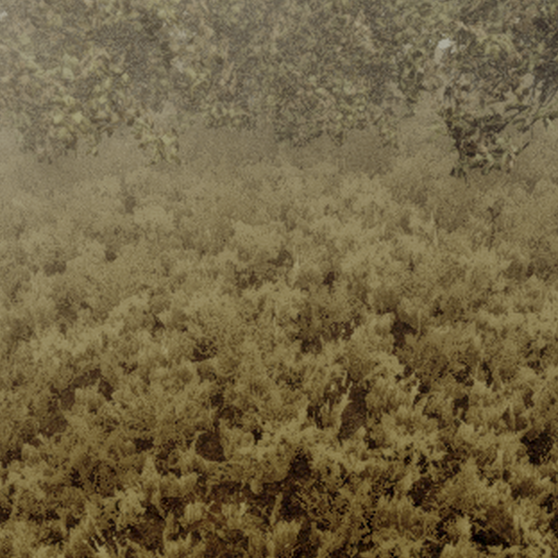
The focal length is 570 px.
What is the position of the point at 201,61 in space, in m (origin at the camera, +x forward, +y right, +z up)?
(7.76, -1.08, 2.86)

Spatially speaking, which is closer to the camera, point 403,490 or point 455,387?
point 403,490

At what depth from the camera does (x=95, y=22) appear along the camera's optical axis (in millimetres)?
6612

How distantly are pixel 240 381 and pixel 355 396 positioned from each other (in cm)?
113

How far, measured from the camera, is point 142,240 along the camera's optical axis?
7124mm

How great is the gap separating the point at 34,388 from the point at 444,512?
11.6 ft

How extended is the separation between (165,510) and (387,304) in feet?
11.6

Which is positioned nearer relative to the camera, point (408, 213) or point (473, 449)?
point (473, 449)

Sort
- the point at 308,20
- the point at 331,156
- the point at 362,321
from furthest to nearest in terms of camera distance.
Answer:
1. the point at 331,156
2. the point at 308,20
3. the point at 362,321

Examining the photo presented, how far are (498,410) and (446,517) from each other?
3.36ft

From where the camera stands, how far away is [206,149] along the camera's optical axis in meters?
9.88

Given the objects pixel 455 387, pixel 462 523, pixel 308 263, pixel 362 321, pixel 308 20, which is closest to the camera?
pixel 462 523

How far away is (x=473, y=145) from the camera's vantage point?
744cm

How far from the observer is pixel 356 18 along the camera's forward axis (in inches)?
310

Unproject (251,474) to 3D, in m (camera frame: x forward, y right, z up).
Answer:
(4.55, -0.24, -1.59)

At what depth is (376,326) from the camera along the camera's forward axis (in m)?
6.30

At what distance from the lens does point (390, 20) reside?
28.1 ft

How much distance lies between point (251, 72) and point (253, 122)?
0.87 metres

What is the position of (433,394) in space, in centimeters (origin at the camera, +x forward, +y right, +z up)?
(563, 141, -111)

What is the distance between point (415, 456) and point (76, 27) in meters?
6.58

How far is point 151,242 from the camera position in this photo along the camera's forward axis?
7871 millimetres

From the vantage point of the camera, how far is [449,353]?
5541 mm
